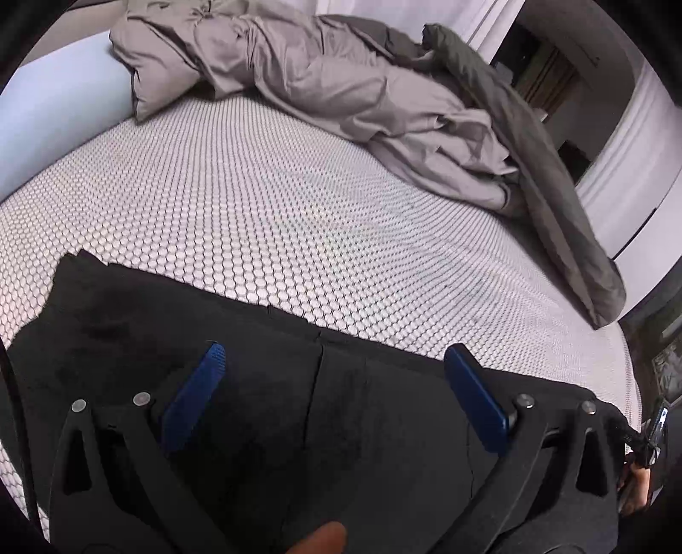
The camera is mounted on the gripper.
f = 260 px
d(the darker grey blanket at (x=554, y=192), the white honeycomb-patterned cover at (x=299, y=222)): 23.8 in
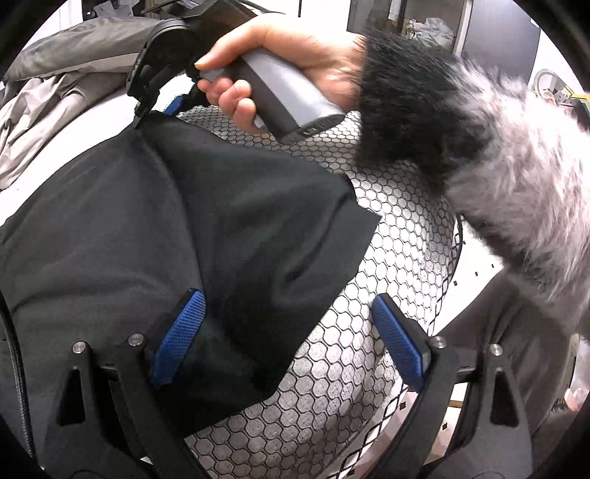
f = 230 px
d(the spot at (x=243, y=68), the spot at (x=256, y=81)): 0.7 in
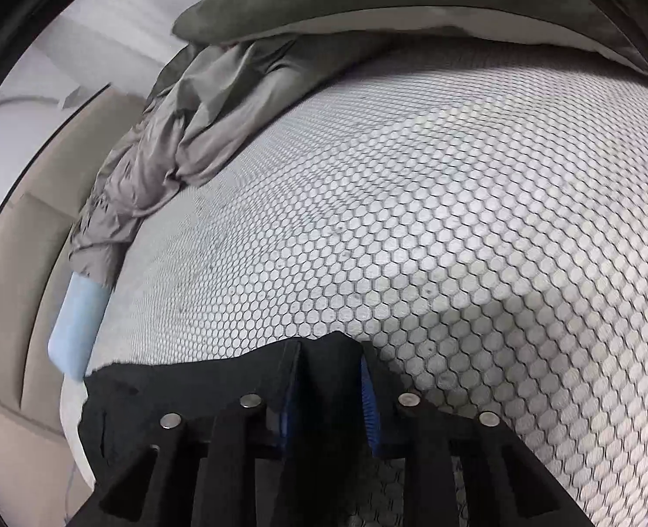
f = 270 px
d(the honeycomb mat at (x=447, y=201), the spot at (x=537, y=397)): 5.0 in
